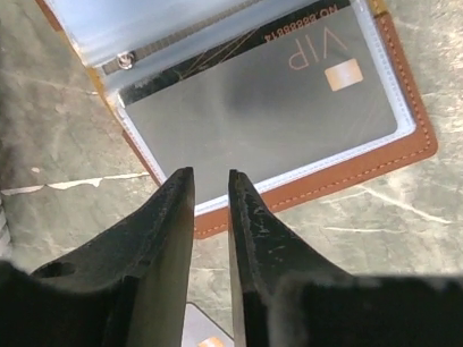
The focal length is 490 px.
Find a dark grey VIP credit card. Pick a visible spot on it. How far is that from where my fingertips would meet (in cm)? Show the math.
Where the fingertips would meet: at (211, 180), depth ≈ 14.9 cm
Dark grey VIP credit card: at (270, 103), depth ≈ 17.1 cm
Ahead = object depth − fingertip depth = 17.1 − 14.9 = 2.2 cm
Right of the fingertips ≈ 2.0 cm
Down from the fingertips ≈ -2.4 cm
Distance = √(ahead² + right² + down²) = √(2.2² + 2.0² + (-2.4)²) = 3.8 cm
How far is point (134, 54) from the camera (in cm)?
16.8
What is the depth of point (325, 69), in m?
0.165
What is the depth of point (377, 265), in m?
0.209
